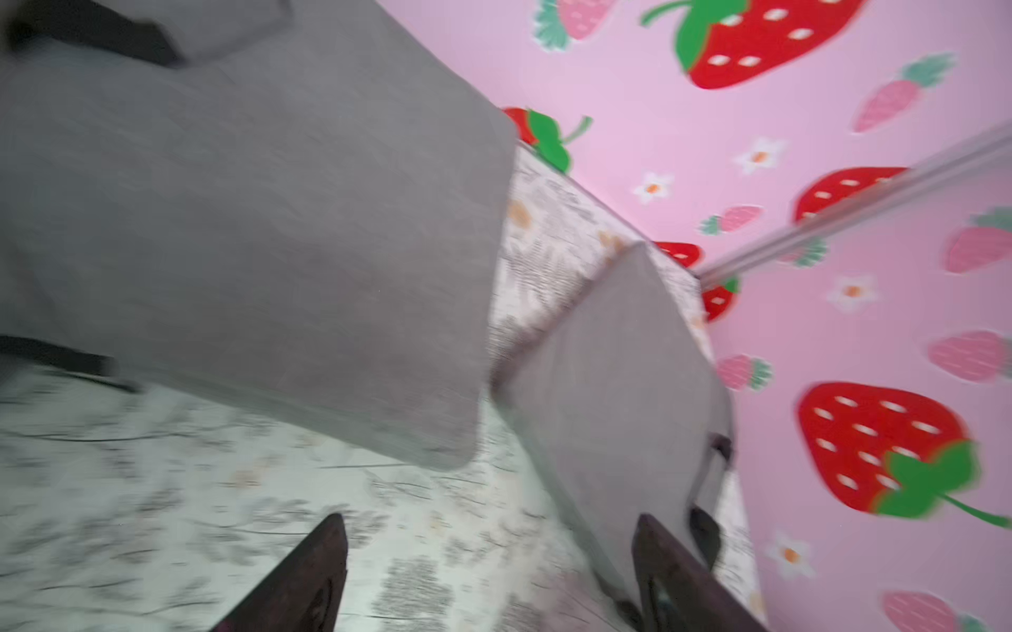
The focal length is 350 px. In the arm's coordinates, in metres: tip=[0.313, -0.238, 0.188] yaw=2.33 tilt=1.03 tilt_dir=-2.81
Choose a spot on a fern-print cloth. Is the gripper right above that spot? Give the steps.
Fern-print cloth: at (163, 492)
Going straight down, the gripper lands at: (336, 509)
Gap right in the picture ~ -0.089 m
Gap up in the picture ~ 0.009 m
Picture right, in the arm's axes = (cos(yaw), sin(yaw)) = (cos(2.33), sin(2.33)) = (-0.688, 0.725)
Picture up, in the arm's axes = (-sin(yaw), cos(yaw)) = (-0.725, -0.688)
Move = gap right * picture right + gap up * picture up = -0.089 * (-0.688, 0.725) + 0.009 * (-0.725, -0.688) = (0.055, -0.071) m
Target = tip + move = (0.313, -0.238) + (0.055, -0.071) = (0.368, -0.309) m
Length of the move = sqrt(0.055**2 + (-0.071)**2) = 0.090 m
Lined up (within 0.02 m)? 0.090 >= 0.02, so no
